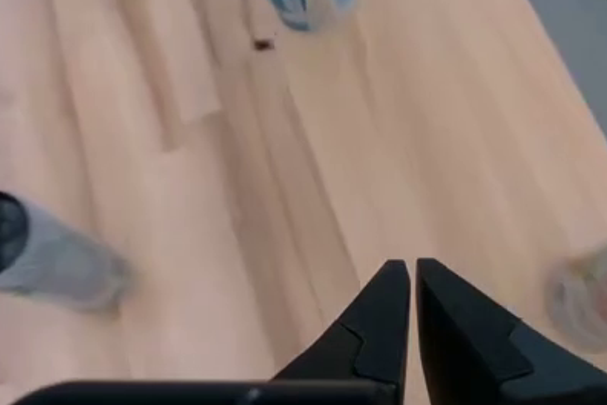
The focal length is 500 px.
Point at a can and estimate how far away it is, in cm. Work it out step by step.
Location: (6, 249)
Endpoints: (21, 295), (39, 208)
Size in pixels = sqrt((39 - 21)^2 + (295 - 208)^2) = 89 px
True size: about 5.4 cm
Depth = focal length * true size / size in pixels = 500 * 5.4 / 89 = 30.3 cm
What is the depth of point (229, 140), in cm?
48.3
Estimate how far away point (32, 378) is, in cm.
40.1
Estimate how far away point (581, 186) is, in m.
0.332
